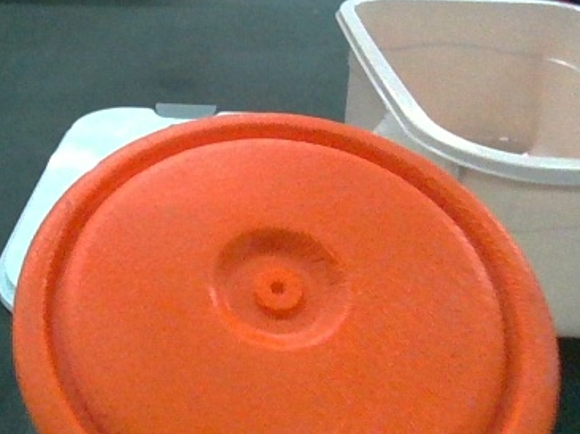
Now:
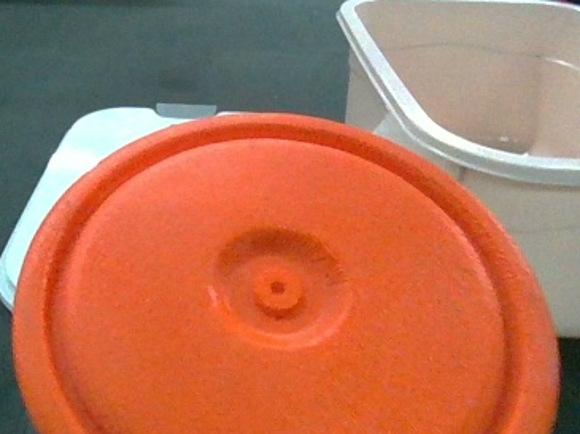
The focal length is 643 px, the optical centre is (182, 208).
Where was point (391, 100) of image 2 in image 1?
[391, 100]
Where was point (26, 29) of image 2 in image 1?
[25, 29]
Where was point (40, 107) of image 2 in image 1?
[39, 107]
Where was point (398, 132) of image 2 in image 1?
[397, 132]
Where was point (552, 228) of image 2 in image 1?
[551, 227]
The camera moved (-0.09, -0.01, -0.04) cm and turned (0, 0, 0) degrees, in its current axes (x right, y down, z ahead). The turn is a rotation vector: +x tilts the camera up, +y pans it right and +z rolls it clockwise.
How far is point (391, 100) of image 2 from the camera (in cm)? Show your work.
Match in image 1: (391, 100)
Lens distortion: small
Corrected for the turn = (391, 100) rotated by (0, 0, 0) degrees = (391, 100)
Disparity in x = 391 - 391 = 0 px, too small to triangulate
Estimated depth: about 38.4 cm
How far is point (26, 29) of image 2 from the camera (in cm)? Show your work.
Match in image 1: (25, 29)
Lens distortion: small
Corrected for the turn = (25, 29) rotated by (0, 0, 0) degrees = (25, 29)
Disparity in x = 25 - 26 = -1 px, too small to triangulate
Estimated depth: about 101.6 cm
